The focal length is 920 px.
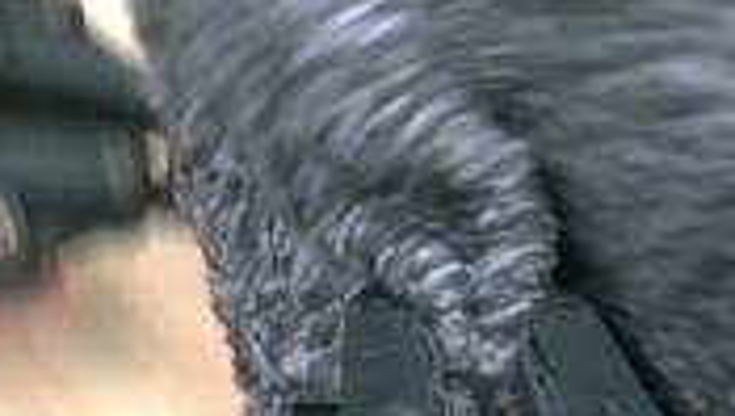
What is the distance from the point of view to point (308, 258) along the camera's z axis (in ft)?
0.356

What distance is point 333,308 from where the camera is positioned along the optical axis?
0.104 meters

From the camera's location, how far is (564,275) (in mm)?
99

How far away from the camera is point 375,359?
0.280 feet

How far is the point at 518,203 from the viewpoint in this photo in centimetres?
9.3

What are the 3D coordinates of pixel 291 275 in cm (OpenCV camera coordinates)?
(-0.9, 0.8, 11.2)

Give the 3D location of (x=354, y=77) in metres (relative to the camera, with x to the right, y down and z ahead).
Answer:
(-0.001, -0.013, 0.093)

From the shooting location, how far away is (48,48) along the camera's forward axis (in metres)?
0.169

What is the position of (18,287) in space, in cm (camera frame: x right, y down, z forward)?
(-5.9, 1.4, 15.4)

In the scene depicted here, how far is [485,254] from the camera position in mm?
94

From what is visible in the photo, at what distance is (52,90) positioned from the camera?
0.553ft

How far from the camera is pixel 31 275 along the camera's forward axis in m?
0.153
